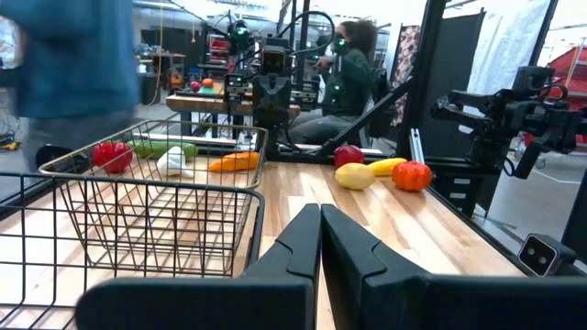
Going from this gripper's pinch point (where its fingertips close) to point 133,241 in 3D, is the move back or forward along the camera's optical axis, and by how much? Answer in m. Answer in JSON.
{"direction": "forward", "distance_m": 0.275}

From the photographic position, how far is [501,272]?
1.309ft

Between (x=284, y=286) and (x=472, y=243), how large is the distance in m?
0.52

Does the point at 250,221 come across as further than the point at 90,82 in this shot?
No

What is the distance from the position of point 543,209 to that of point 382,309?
2820 mm

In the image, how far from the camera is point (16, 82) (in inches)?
27.54

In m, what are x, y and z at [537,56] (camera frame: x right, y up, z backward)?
(1.708, 0.782, -2.069)

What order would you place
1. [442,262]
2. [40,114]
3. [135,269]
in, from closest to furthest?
[135,269] → [442,262] → [40,114]

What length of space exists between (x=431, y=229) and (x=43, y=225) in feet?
1.90

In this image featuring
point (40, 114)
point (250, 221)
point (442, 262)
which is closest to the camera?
point (442, 262)

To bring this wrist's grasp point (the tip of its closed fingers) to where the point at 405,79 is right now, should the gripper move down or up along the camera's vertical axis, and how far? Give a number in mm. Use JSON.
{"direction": "up", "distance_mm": 234}

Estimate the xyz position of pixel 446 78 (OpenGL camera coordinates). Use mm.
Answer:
(1543, 911, -3019)

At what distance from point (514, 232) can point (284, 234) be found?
2911mm

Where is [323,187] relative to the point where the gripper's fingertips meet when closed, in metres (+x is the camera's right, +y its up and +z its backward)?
(0.048, -0.023, -0.513)

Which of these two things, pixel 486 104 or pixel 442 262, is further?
pixel 486 104

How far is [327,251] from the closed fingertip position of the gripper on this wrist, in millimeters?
22

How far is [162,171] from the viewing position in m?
0.60

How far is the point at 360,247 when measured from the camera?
72 mm

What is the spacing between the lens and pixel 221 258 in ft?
1.23

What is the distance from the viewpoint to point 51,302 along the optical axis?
0.28 metres

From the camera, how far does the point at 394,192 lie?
0.63 meters

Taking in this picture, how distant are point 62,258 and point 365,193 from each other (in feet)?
1.63

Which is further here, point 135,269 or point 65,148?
point 65,148

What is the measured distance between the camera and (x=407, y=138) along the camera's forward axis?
766mm

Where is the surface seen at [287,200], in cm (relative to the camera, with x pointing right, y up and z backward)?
(-1.4, -6.1, -54.9)

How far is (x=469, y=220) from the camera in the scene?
1.750 feet

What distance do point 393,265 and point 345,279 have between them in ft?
0.05
